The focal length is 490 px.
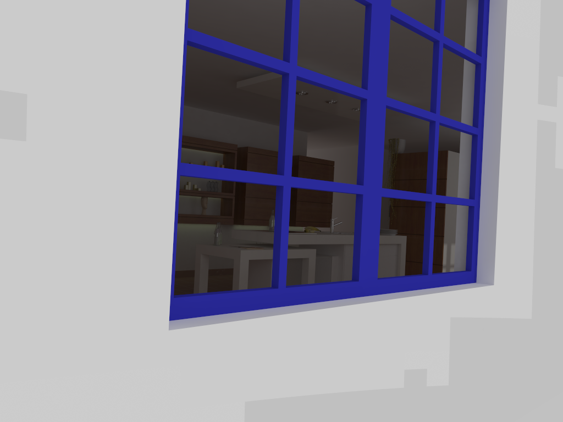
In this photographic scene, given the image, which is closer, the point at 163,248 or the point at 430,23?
the point at 163,248

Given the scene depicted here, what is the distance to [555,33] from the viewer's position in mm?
2710

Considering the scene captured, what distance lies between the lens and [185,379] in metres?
1.14

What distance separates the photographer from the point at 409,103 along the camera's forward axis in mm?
6258

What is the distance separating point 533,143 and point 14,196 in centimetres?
246

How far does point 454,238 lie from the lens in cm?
697

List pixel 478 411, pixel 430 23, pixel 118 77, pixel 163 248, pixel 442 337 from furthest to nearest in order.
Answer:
1. pixel 430 23
2. pixel 478 411
3. pixel 442 337
4. pixel 163 248
5. pixel 118 77

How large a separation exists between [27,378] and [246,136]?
280 inches

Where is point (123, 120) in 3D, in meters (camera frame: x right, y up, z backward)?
(-0.33, 0.19, -1.03)

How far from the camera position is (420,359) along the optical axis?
6.06 ft

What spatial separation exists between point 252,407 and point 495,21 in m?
2.07

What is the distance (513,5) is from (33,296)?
2397 mm

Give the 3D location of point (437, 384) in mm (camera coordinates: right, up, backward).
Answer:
(620, -693, -1941)

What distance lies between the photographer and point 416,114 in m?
1.93

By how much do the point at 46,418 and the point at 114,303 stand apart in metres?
0.24

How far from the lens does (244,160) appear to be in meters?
7.46

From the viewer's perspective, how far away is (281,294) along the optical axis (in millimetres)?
1460

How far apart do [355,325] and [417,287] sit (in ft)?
1.67

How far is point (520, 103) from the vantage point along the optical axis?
2.41 metres

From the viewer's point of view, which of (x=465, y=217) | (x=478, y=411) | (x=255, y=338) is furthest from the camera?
(x=465, y=217)

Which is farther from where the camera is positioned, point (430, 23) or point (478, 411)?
point (430, 23)

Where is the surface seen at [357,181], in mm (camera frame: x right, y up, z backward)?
(271, 107, -1734)

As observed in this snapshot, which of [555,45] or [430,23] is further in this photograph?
[430,23]
